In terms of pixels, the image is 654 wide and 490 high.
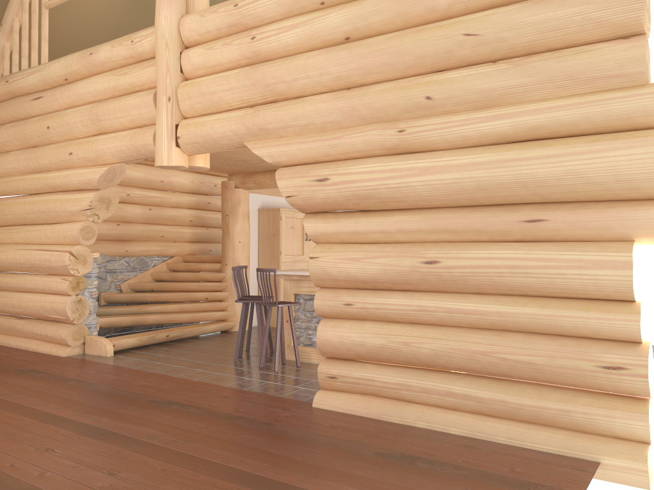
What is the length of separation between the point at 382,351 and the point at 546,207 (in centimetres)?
194

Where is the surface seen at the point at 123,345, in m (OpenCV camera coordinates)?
(-3.07, 1.52, 8.56)

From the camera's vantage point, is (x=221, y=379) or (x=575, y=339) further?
(x=221, y=379)

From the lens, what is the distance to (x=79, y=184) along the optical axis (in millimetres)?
8172

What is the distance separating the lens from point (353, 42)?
5.61 meters

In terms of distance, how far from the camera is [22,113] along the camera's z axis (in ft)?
30.2

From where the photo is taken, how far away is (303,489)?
368 centimetres

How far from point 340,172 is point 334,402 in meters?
2.24

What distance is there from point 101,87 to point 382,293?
206 inches

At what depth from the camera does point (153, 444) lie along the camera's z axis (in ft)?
14.8

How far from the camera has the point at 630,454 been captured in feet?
13.4

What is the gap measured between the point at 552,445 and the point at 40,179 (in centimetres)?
797

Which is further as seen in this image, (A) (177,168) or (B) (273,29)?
(A) (177,168)

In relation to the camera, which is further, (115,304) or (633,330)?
(115,304)

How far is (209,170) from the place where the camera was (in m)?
10.5

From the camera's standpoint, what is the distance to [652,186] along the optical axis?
13.5ft

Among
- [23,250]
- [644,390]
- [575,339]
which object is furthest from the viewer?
[23,250]

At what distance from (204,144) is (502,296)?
3.90m

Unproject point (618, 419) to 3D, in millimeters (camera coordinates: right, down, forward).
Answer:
(2148, 1287, 4173)

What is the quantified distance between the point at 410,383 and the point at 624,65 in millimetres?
3107

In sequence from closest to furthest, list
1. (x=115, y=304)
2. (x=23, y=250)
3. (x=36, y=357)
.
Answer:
1. (x=36, y=357)
2. (x=23, y=250)
3. (x=115, y=304)

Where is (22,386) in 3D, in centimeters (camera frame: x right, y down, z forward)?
(-344, 161, 640)

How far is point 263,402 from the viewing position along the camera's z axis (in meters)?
5.79
